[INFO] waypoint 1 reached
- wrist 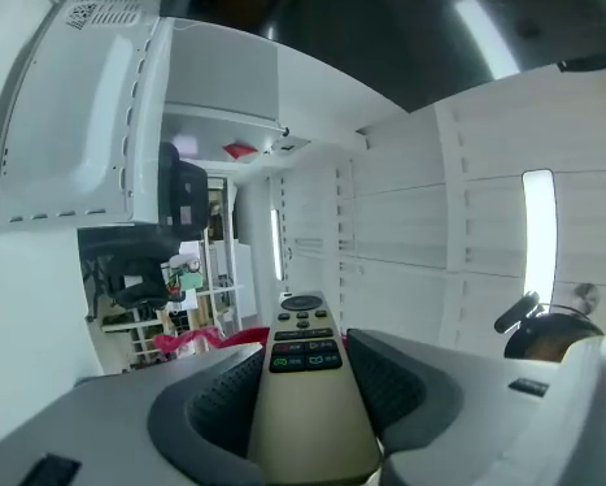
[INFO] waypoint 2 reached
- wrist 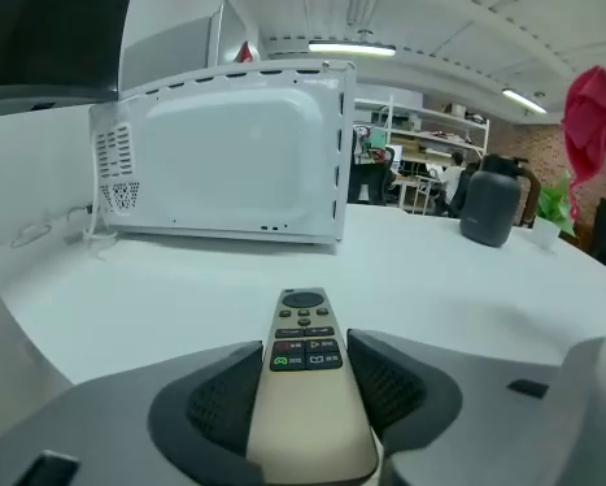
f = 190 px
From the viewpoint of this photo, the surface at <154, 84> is 19.4 cm away.
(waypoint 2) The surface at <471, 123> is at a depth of 244.4 cm.
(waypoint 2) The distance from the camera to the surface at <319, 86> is 19.5 cm.
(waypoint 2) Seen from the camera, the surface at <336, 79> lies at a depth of 19.0 cm.
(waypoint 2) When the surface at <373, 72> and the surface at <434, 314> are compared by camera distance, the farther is the surface at <373, 72>.
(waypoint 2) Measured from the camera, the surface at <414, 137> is 277.3 cm away.
